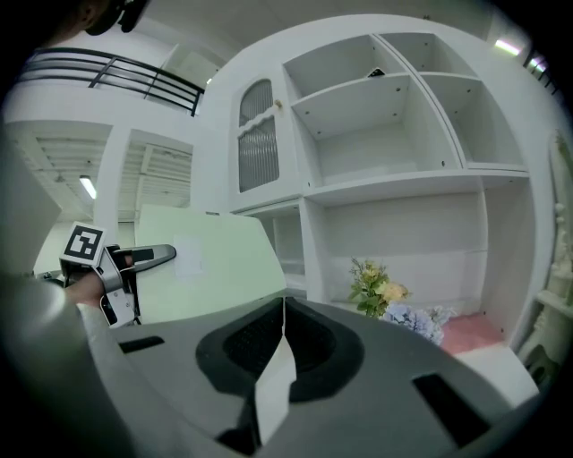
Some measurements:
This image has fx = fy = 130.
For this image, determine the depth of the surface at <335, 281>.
approx. 22 inches

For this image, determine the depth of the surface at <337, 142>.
approx. 20 inches

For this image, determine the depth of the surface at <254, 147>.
approx. 17 inches

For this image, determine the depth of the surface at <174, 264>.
approx. 8 inches

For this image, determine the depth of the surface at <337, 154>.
approx. 20 inches

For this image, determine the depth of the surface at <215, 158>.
approx. 39 inches

